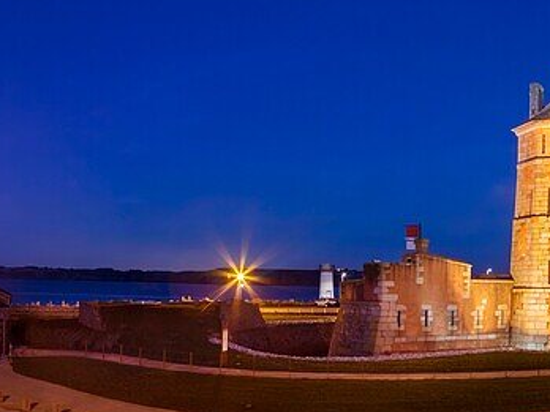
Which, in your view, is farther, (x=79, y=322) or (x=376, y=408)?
(x=79, y=322)

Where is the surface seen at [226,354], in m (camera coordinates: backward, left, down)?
(-36.66, 1.69, 5.49)

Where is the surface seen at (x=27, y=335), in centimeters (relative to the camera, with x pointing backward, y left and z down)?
(-4649, 1101, 590)

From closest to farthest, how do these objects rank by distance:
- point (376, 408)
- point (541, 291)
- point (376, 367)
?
point (376, 408) → point (376, 367) → point (541, 291)

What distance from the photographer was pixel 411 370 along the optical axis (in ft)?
110

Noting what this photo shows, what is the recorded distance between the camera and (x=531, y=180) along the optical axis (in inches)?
1694

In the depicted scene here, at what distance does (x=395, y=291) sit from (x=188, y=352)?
330 inches

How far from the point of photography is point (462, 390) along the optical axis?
28.1 m

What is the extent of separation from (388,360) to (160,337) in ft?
40.4

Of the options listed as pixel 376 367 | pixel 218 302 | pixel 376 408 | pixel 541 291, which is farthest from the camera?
pixel 218 302

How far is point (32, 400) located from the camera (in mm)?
28675

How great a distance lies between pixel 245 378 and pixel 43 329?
17.6 meters

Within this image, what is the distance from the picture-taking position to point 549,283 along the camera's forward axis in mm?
41952

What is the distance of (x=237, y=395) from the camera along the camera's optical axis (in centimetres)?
2830

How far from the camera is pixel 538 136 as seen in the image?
4288 centimetres

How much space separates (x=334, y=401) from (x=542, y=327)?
1803 cm

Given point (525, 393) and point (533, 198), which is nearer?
point (525, 393)

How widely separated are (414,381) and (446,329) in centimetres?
929

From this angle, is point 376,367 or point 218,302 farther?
point 218,302

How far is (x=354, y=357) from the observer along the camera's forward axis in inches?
1437

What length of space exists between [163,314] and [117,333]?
5203 mm

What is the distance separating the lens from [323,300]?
7393 cm

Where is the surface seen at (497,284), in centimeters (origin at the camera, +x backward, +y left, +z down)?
(-4203, -976, 348)
